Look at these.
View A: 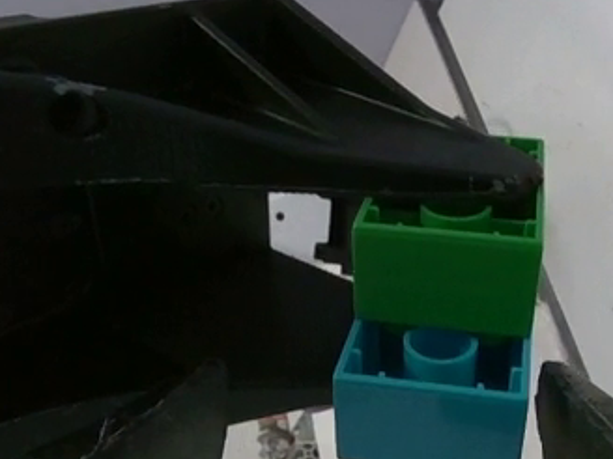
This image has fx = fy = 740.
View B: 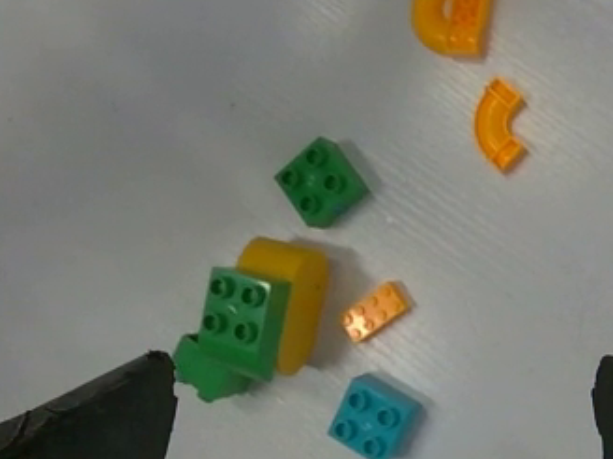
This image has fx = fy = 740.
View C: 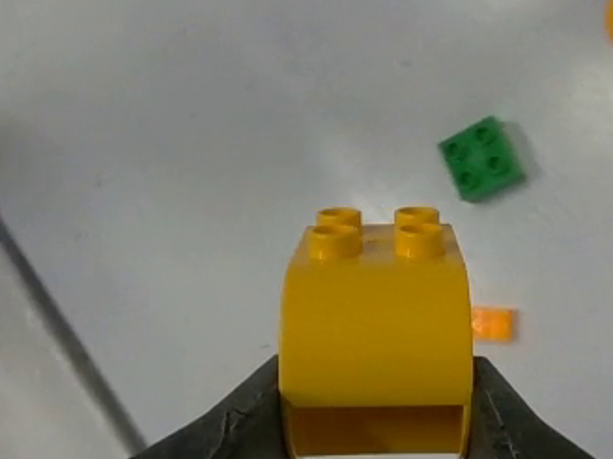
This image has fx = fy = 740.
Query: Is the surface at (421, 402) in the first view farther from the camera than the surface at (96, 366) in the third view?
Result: No.
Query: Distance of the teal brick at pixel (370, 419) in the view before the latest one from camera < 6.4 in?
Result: No.
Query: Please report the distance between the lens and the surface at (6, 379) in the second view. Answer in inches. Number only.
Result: 18.3
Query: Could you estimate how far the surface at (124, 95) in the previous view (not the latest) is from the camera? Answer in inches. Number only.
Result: 17.2
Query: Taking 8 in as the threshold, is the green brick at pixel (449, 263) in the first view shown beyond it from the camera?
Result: No.
